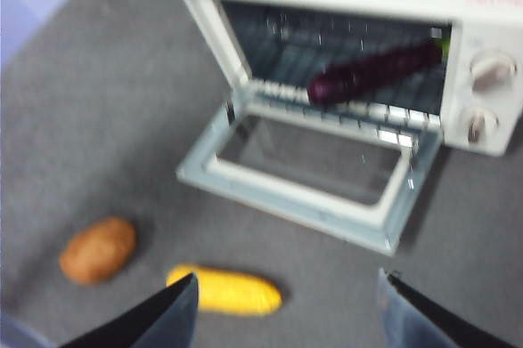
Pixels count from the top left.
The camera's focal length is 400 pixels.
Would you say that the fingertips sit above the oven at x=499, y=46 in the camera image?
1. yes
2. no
2

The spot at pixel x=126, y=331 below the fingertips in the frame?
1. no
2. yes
2

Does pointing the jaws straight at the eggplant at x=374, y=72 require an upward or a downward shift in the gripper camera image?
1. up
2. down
1

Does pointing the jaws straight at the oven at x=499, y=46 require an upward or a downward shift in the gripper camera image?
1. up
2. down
1

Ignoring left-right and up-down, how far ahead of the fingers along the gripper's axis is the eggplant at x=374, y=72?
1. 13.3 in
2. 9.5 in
1

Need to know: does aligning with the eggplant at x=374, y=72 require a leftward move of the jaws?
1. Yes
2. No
2

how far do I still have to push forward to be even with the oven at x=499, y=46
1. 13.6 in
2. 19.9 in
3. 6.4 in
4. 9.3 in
4

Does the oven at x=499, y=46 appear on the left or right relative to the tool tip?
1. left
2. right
2

